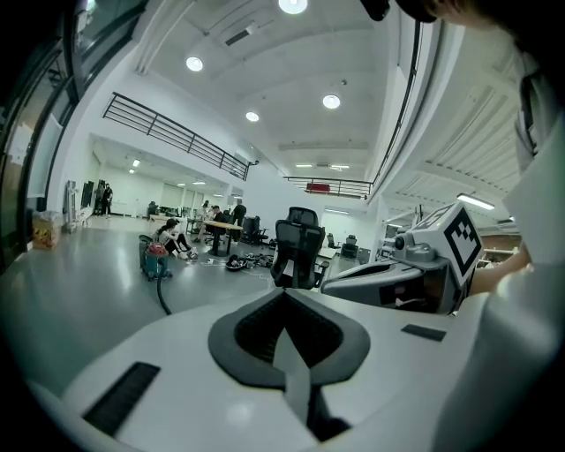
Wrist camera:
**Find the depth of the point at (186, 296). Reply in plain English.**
Somewhere near 4.1 feet.

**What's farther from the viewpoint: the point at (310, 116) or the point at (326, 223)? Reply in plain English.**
The point at (326, 223), I'd say.

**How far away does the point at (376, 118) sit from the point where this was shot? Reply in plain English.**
It's about 12.3 feet away.

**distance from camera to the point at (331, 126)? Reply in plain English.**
Close to 16.8 feet.

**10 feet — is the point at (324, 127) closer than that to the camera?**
No

